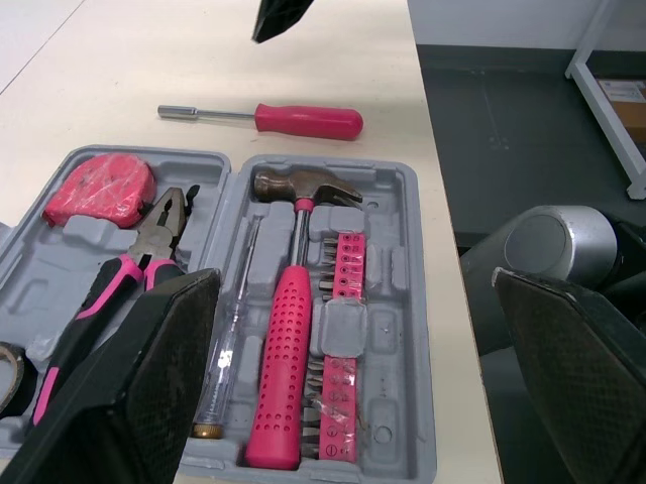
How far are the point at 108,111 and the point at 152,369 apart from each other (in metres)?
0.358

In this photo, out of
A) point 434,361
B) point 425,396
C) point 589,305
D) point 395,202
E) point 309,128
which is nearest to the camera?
point 589,305

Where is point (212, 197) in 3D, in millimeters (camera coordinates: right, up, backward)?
(-74, 30, -257)

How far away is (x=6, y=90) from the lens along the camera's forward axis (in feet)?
1.201

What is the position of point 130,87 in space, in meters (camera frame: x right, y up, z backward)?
(-0.184, 0.147, -0.369)

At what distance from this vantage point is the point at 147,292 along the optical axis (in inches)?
3.01

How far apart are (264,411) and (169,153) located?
0.192 meters

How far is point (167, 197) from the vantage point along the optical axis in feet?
0.845

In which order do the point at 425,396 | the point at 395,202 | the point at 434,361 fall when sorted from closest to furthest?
the point at 425,396, the point at 434,361, the point at 395,202

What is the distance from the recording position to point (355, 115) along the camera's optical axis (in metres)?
0.315

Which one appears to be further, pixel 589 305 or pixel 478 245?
pixel 478 245

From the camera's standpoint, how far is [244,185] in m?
0.260

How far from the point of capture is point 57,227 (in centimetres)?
25.7

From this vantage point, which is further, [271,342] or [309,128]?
[309,128]

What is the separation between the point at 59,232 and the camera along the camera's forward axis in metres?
0.255

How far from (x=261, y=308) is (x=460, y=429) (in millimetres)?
120

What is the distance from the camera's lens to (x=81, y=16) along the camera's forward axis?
455 millimetres

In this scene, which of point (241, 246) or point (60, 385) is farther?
point (241, 246)

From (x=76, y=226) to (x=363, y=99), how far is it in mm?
252

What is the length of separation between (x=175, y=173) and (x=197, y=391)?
235 mm

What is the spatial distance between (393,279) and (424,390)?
0.062 m

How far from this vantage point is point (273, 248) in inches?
9.21

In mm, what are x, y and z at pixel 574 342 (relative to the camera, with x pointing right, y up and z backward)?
(44, -17, -70)
